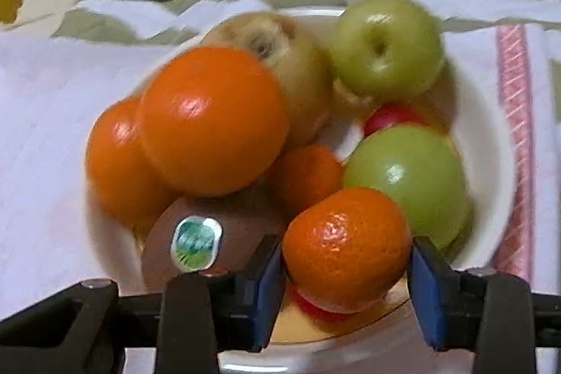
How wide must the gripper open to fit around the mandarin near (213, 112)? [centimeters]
5.7cm.
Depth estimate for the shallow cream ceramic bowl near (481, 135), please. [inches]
9.6in.
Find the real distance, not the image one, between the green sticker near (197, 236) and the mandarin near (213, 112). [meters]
0.047m.
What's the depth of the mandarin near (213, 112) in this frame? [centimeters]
18.8cm.
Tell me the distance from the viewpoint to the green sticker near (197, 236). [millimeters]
194mm.
